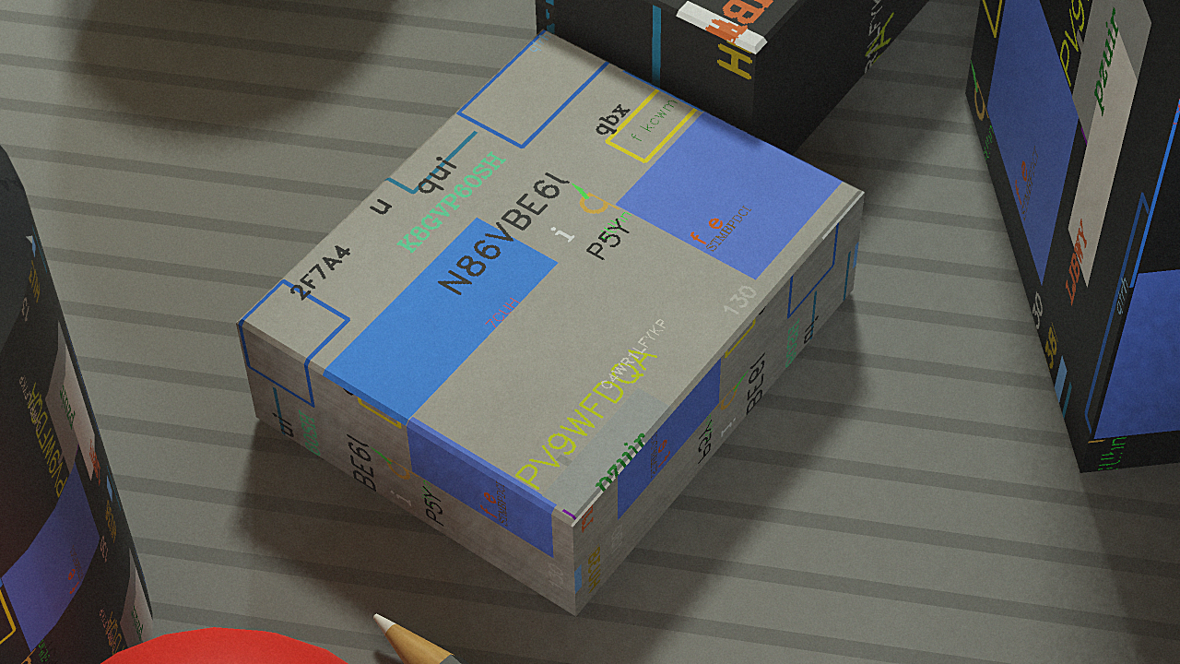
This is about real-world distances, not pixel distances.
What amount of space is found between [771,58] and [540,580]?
0.333 feet

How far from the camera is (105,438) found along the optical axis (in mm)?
399

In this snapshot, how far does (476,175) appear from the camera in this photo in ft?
1.308

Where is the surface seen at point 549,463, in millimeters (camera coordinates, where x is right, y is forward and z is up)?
(-6, 361, -20)

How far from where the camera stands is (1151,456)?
0.390 m

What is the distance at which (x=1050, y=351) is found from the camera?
1.320 feet

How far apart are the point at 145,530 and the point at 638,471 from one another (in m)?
0.085

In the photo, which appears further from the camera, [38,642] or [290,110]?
[290,110]

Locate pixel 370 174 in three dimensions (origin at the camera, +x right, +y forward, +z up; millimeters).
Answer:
(-41, 437, 30)

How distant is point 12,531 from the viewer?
0.989 ft

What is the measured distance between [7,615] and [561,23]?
16.7 cm

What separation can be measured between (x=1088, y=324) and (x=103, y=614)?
0.534 feet

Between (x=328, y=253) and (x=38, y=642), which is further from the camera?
(x=328, y=253)

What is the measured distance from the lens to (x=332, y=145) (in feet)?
1.448

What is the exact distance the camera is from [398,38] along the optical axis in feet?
1.506

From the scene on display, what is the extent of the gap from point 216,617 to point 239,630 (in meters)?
0.059

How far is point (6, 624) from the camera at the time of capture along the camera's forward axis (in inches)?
12.22

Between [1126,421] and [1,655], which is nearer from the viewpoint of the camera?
[1,655]

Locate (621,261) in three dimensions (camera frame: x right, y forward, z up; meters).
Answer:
(0.005, 0.386, 0.012)

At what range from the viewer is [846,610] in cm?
37.6

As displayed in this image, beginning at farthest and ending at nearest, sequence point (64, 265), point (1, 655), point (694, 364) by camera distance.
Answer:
point (64, 265) > point (694, 364) > point (1, 655)

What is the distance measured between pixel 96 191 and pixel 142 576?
9.7cm

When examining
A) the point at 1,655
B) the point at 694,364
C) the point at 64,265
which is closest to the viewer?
the point at 1,655
